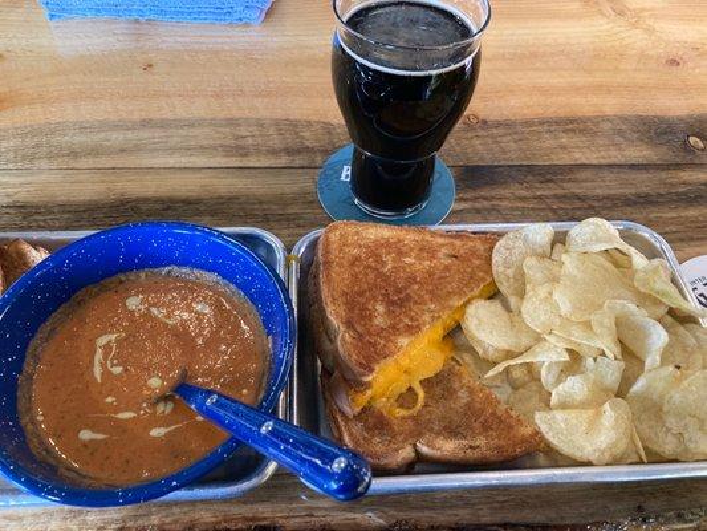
The length of the pile of potato chips is what?
1: 100mm
2: 181mm
2
Measure longest side of the paper coaster @ <348, 207>.
1: 242mm
2: 102mm
3: 157mm
2
Is the pile of potato chips small enough across to fit a 70mm opening?
1: No
2: Yes
1
Is the paper coaster @ <348, 207> or the melted cheddar cheese the nearer one?
1: the melted cheddar cheese
2: the paper coaster
1
Camera distance of the pile of potato chips?
1: 643mm
2: 371mm
1
how long is the melted cheddar cheese actually, not in the image
1: 36mm
2: 64mm
3: 115mm
4: 20mm
3
